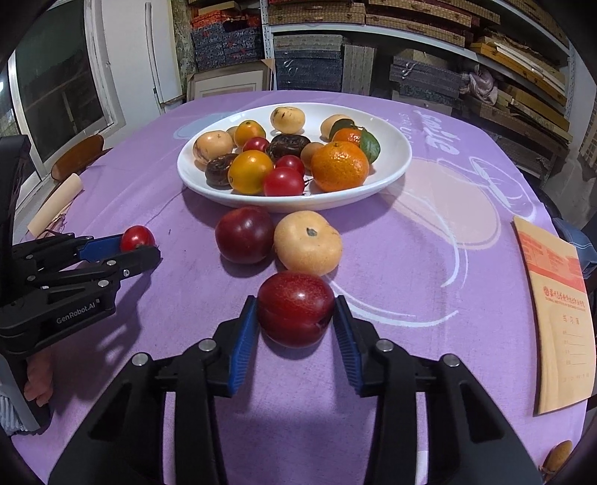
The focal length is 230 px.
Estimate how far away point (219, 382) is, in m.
0.06
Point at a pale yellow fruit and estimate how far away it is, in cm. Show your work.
Location: (308, 244)
Opposite edges: (274, 235), (342, 249)
Size in the image = sqrt((342 - 274)^2 + (249 - 235)^2) = 69 px
True size ≈ 4.2 cm
Distance = focal length * true size / size in the image = 230 * 4.2 / 69 = 14.0 cm
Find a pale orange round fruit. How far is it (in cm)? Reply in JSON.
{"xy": [338, 165], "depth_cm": 16.4}
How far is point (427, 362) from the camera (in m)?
0.07
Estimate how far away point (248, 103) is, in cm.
47.5
